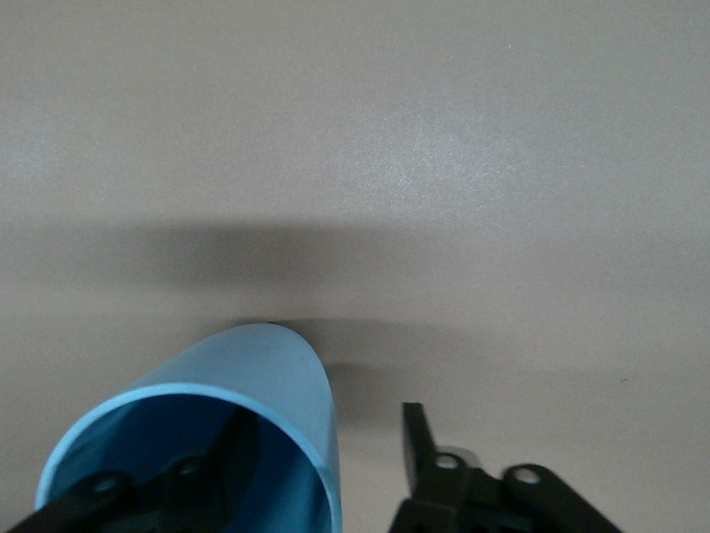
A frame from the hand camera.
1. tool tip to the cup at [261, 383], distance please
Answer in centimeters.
roughly 4.4 cm
